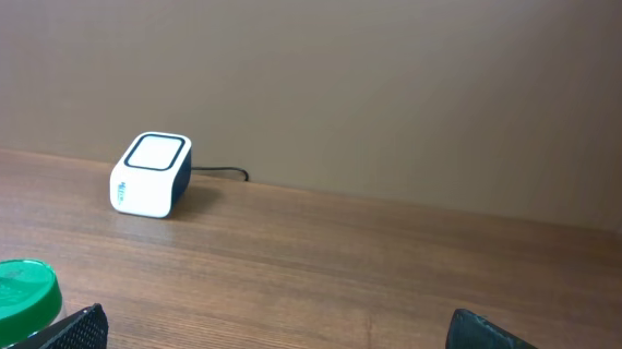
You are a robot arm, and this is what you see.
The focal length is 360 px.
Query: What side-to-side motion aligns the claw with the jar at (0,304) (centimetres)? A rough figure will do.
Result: 18 centimetres left
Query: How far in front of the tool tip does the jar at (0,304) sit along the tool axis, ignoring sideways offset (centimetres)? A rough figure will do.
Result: 10 centimetres
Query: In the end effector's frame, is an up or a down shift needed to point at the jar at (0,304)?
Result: down
